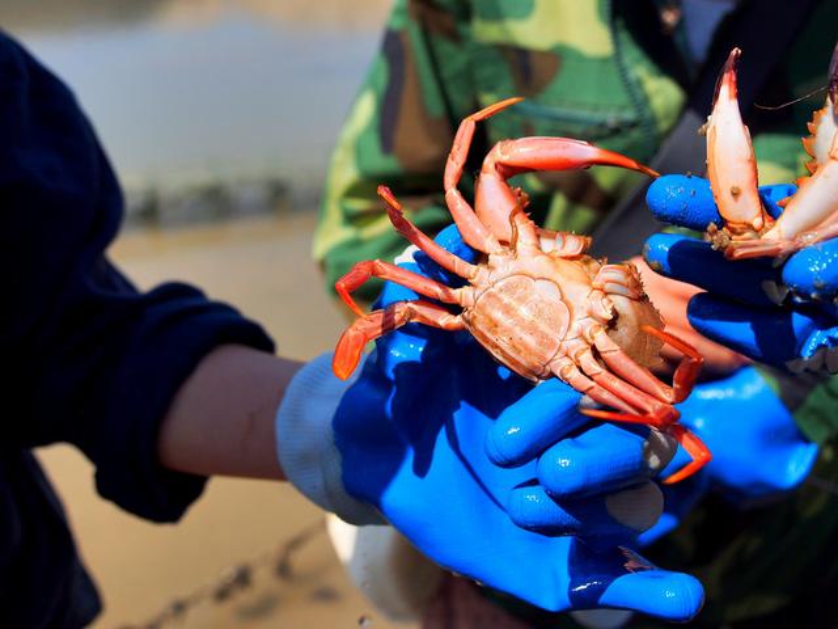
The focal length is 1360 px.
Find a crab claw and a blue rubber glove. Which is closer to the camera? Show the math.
Crab claw: pixel (732, 161), depth: about 52.5 cm
Blue rubber glove: pixel (482, 498), depth: about 60.3 cm
Comparison: 52.5 < 60.3
Closer: crab claw
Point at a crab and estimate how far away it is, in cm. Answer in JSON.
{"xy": [534, 292], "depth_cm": 60.4}
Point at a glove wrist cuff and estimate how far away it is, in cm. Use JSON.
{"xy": [317, 442], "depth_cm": 64.6}
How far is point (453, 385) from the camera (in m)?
0.606
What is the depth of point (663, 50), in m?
0.750
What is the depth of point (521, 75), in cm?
78.4
